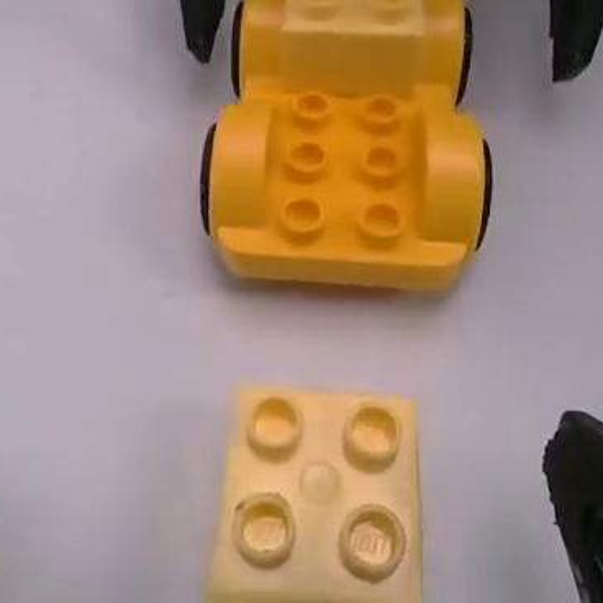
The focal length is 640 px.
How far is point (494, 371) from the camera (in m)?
0.134
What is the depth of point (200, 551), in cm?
11.5
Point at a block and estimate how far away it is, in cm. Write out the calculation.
Position in the image: (321, 503)
Opposite edges: (223, 495), (418, 495)
Apparent size = 418 - 223 = 195 px
Real size ≈ 3.0 cm
Depth = focal length × real size / apparent size = 640 × 3.0 / 195 = 9.8 cm
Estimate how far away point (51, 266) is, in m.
0.154
